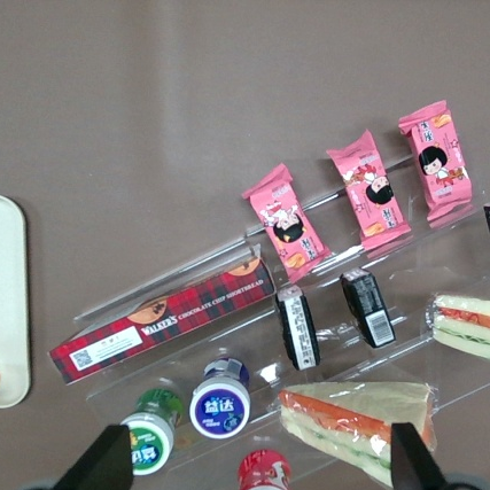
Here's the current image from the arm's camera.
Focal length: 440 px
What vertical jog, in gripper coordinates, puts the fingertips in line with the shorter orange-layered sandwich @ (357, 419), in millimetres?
Move 95 mm down.

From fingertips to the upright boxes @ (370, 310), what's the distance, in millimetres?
The upright boxes @ (370, 310) is 292 mm away.

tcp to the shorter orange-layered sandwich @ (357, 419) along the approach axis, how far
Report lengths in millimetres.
208 mm along the approach axis.

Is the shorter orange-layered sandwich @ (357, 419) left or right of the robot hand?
Right, as far as I can tell.

